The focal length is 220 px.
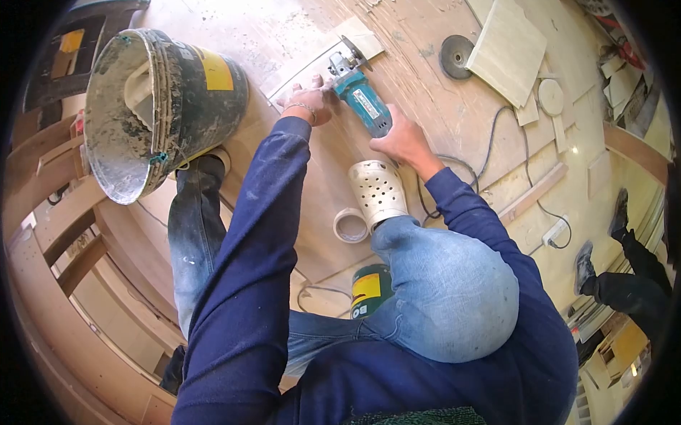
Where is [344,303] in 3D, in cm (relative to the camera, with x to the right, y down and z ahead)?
(1.4, 34.0, 78.3)

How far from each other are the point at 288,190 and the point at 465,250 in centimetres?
19.4

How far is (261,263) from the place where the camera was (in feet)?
0.651

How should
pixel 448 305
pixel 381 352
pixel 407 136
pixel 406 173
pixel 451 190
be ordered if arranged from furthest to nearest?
pixel 406 173 → pixel 407 136 → pixel 451 190 → pixel 381 352 → pixel 448 305

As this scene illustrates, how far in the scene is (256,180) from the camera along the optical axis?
23.4 cm

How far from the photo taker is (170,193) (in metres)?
0.421

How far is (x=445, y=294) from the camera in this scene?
16.2 centimetres

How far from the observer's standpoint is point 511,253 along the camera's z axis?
0.260 metres

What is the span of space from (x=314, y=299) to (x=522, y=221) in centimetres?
81.9

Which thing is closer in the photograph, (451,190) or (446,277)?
(446,277)

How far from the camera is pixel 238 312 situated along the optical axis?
0.160 metres

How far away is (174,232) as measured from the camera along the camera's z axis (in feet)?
1.288

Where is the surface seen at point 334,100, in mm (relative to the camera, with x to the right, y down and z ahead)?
(-14, -255, 460)

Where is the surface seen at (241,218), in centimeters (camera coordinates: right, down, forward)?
(-9.9, 0.6, 20.8)

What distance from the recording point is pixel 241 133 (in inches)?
20.22

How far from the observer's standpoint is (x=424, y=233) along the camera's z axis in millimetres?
268

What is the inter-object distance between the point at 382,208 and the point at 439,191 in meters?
0.176

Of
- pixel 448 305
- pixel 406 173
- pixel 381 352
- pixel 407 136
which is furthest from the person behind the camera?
pixel 406 173

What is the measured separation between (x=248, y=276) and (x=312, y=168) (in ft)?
1.313

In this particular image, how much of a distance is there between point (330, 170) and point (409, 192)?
0.684 feet

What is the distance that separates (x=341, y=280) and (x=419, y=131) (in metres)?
0.536

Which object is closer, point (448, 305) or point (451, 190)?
point (448, 305)
